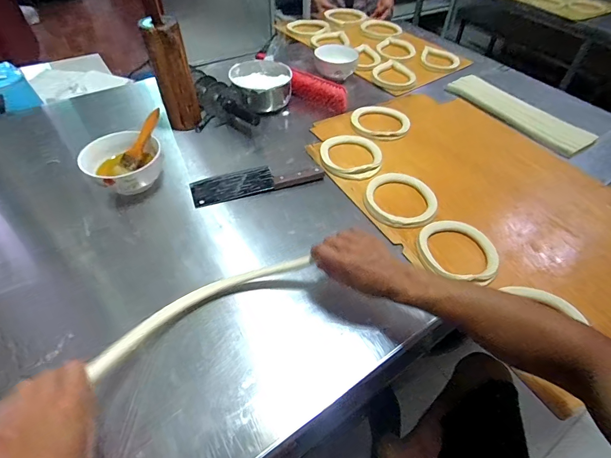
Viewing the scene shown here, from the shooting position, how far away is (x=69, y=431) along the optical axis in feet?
1.187

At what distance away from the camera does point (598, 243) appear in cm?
66.2

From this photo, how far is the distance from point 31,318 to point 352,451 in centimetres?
95.1

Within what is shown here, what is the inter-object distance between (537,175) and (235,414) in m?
0.845

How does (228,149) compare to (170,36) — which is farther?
(228,149)

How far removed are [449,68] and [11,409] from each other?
52.49 inches

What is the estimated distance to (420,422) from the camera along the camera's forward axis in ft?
3.432

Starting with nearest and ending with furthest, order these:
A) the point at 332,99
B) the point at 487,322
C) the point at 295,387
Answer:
the point at 487,322
the point at 295,387
the point at 332,99

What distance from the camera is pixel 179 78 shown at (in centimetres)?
83.7

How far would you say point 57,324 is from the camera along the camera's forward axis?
585 mm

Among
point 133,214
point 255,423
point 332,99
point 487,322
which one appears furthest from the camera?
point 332,99

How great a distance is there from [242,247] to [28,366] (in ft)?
1.169

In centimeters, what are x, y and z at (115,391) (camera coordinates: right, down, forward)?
(-25.9, 22.2, 50.1)

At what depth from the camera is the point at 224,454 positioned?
454 millimetres

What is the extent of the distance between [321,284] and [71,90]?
1264 millimetres

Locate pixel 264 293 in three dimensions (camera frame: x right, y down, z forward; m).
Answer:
(-0.069, 0.113, 0.620)

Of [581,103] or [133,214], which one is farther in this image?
[581,103]

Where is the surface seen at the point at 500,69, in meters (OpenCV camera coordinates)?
(0.701, -0.571, 1.228)

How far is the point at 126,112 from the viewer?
3.634 feet

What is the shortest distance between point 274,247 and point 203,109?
1.606 ft

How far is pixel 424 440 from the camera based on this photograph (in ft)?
3.368

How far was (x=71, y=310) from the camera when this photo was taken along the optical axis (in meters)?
0.602
